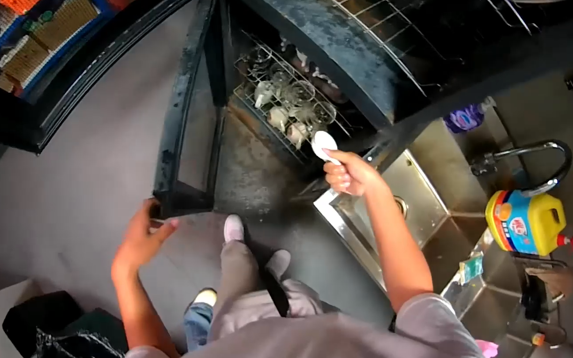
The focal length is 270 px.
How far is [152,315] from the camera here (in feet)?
1.149

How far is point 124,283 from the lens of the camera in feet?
1.114

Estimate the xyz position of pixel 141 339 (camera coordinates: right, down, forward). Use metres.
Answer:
(-0.226, 0.244, 0.325)

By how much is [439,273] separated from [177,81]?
2.945 ft

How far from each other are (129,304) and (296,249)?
1088 mm

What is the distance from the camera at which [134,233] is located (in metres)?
0.381

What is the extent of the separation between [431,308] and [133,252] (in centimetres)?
45.0

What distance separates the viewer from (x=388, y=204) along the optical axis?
1.508 feet

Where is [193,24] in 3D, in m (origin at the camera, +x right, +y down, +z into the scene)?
(-0.189, -0.330, 0.482)

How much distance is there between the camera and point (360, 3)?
0.522 metres

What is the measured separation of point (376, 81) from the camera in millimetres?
486

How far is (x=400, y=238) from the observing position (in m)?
0.427

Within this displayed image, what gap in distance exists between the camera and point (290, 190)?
1357 millimetres

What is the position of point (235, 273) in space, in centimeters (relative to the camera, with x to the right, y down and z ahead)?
(-16.1, 29.7, 81.2)

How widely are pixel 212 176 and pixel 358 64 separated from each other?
917mm

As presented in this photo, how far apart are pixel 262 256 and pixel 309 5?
3.788 ft

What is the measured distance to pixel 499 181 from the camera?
68.7 centimetres

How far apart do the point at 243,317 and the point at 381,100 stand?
0.510 meters
